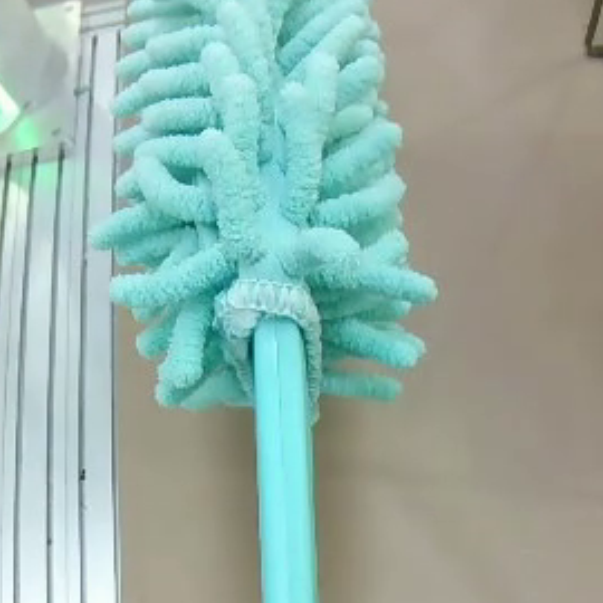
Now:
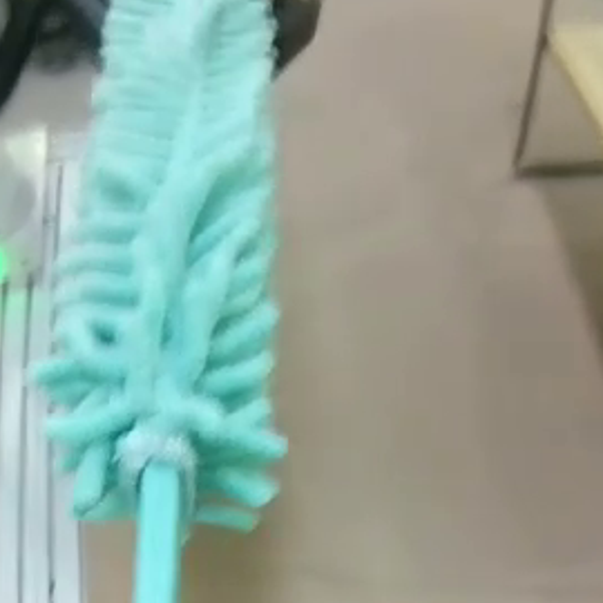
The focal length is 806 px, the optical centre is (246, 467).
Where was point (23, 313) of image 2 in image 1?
[53, 185]
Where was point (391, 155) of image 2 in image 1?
[457, 24]
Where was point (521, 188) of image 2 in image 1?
[594, 67]
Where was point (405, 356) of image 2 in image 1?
[472, 235]
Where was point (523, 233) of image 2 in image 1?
[599, 114]
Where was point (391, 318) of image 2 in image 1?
[458, 194]
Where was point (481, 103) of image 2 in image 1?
out of view
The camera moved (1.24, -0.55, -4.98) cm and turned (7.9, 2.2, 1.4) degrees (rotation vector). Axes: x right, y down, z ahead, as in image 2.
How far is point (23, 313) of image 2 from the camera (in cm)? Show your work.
Same point in image 1: (53, 185)
Lens distortion: too large to triangulate
Estimated depth ≈ 85.0 cm
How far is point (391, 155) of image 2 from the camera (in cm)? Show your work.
Same point in image 1: (457, 24)
Lens distortion: too large to triangulate
Estimated depth ≈ 70.1 cm
